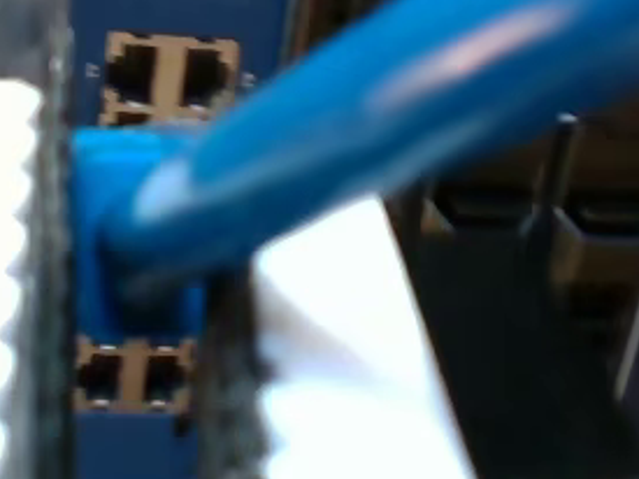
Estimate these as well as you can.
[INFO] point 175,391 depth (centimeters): 29.2
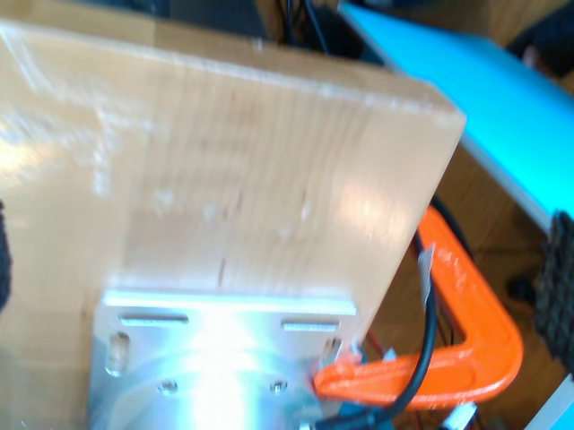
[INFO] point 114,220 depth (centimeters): 23.9
